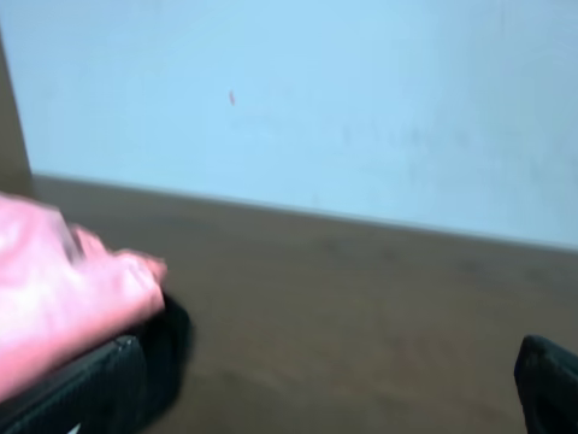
Input: What's the forward offset of the pink fabric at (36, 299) from the fingertips along the tool axis?
[A] 106 millimeters
[B] 176 millimeters
Output: A
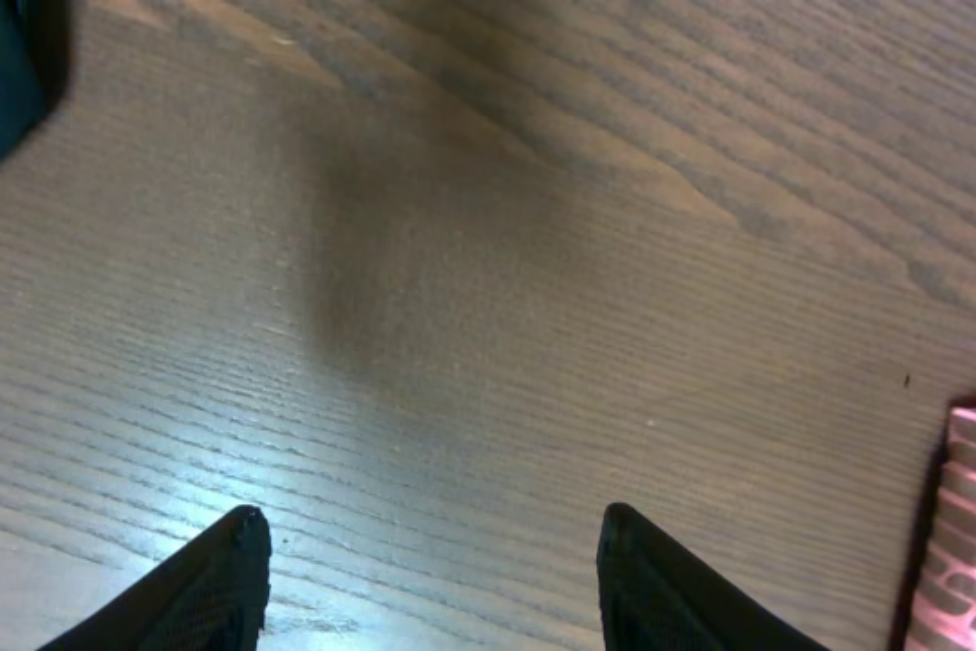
Input: What's the forward offset of the pink cloth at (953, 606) from the fingertips along the tool axis?
[A] 93 millimeters
[B] 48 millimeters
Output: A
